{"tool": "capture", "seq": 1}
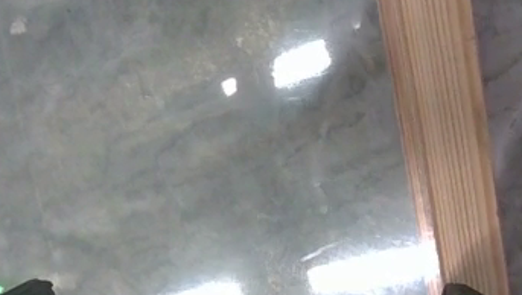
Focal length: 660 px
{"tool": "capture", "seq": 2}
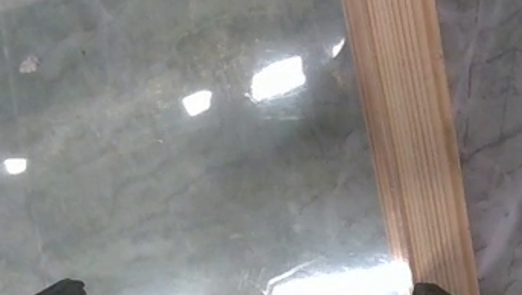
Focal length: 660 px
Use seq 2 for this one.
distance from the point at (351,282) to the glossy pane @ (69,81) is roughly 0.092 m
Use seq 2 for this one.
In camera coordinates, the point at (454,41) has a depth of 0.152 m.
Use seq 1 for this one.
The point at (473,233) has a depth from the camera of 0.152 m.
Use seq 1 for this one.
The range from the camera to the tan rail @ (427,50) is 0.147 m.
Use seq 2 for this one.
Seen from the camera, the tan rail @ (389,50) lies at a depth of 0.153 m.
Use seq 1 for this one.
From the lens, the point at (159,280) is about 0.198 m away.
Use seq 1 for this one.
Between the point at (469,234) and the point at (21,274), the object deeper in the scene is the point at (21,274).
